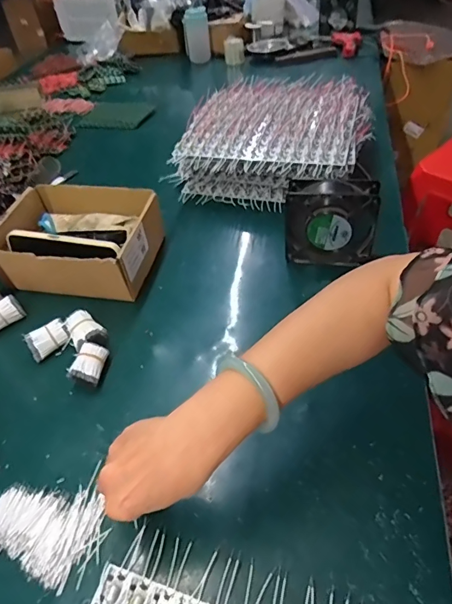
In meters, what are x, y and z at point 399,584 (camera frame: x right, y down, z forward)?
(0.142, 0.231, 0.348)

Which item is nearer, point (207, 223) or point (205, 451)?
point (205, 451)

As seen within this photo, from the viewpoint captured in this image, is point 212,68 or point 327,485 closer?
point 327,485

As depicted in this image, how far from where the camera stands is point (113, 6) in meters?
1.743

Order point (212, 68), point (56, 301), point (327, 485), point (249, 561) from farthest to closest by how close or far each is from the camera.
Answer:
1. point (212, 68)
2. point (56, 301)
3. point (327, 485)
4. point (249, 561)

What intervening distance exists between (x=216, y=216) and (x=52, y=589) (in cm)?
57.4

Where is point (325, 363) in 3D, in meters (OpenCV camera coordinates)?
(0.080, 0.049, 0.342)

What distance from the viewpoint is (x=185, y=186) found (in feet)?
2.687

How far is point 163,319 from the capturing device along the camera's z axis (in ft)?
1.932

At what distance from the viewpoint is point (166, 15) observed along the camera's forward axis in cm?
161.2

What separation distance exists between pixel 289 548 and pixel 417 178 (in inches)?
51.90

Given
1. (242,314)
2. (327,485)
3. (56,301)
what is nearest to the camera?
(327,485)

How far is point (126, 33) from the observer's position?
1.594 m

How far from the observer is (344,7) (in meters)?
1.607

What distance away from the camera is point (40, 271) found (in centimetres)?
60.5

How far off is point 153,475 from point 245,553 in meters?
0.130

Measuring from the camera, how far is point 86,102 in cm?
127.0

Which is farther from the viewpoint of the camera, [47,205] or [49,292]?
[47,205]

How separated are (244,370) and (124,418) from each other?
21.8cm

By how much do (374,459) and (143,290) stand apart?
0.394 m

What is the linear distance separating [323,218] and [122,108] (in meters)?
0.835

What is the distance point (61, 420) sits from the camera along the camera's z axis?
493mm

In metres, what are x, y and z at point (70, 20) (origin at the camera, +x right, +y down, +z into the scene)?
(-0.689, -1.250, 1.889)
